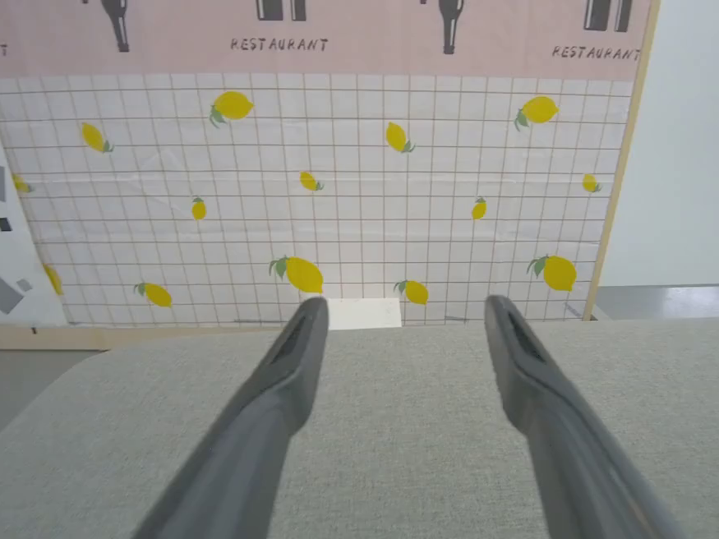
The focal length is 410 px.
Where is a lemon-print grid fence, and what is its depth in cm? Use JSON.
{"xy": [385, 228], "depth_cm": 88.3}
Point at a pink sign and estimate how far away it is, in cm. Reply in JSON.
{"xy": [57, 38], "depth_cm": 70.6}
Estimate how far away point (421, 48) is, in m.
0.74
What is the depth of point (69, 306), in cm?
94.0
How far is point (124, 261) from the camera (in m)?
0.90
